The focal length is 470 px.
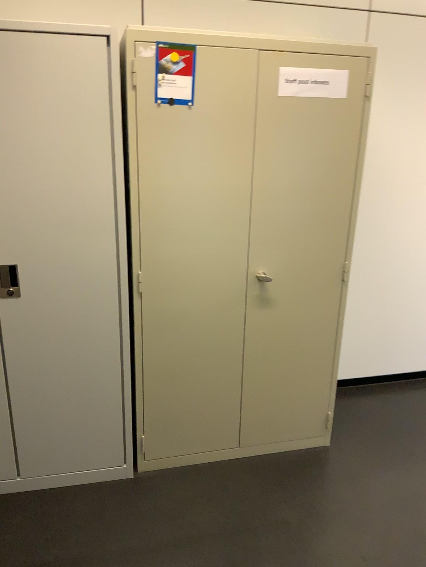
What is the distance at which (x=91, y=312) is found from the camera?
192cm

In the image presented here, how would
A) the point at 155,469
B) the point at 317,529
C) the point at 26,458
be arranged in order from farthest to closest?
the point at 155,469 → the point at 26,458 → the point at 317,529

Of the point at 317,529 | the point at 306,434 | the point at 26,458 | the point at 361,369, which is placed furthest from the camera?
the point at 361,369

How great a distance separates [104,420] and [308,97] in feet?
5.30

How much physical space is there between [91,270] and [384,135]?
1726 millimetres

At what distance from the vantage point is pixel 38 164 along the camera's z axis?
171cm

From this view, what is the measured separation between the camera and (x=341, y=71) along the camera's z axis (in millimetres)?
1871

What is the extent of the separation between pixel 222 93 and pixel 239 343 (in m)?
1.07

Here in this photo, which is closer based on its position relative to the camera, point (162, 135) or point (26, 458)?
point (162, 135)

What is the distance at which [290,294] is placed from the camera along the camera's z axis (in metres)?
2.14

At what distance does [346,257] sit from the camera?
212 cm

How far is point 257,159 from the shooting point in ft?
6.28

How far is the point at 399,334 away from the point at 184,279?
1667mm

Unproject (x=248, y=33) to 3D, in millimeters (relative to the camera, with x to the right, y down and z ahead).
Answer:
(140, -943, 1825)

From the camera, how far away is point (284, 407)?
2.33m

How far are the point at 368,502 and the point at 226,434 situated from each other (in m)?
0.70

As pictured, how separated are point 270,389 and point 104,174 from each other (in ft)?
4.13

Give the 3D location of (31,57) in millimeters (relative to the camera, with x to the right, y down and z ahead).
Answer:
(-614, -746, 1604)

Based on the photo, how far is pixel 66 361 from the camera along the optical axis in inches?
77.3

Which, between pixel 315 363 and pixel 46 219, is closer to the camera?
pixel 46 219

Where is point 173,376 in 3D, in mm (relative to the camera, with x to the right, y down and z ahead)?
(-176, 448, 2131)

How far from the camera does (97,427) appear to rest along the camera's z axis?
6.88 feet

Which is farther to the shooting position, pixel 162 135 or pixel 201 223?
pixel 201 223
